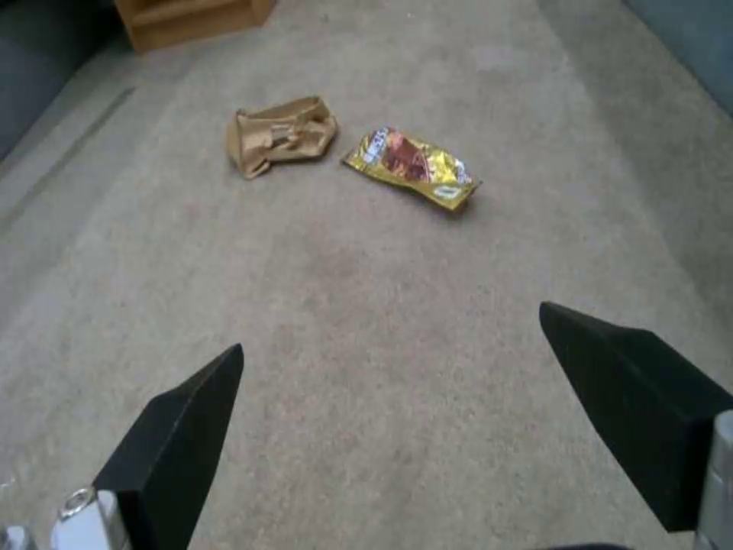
<question>dist the spot at (136, 104) to the spot at (364, 427)? Use cm. A rough figure will do. Reply in plain English.</question>
<answer>Straight-line distance, the spot at (136, 104) to the spot at (364, 427): 83 centimeters.</answer>
<question>which one closer to camera, the spot at (518, 99) or the spot at (18, 493)? Reply in plain English.</question>
<answer>Comparing how far the spot at (518, 99) and the spot at (18, 493) are from the camera, the nearer is the spot at (18, 493).</answer>
<question>What depth does the camera see the shiny yellow-brown snack wrapper near (411, 165) at? Use cm. A rough figure will do. Reply in plain English.</question>
<answer>The distance from the camera to the shiny yellow-brown snack wrapper near (411, 165) is 48 centimeters.</answer>
<question>Could you estimate how far the spot at (136, 104) is from the camera? Use cm. A rough figure will do. Reply in plain English.</question>
<answer>Along the camera's viewing axis, the spot at (136, 104) is 84 centimeters out.</answer>
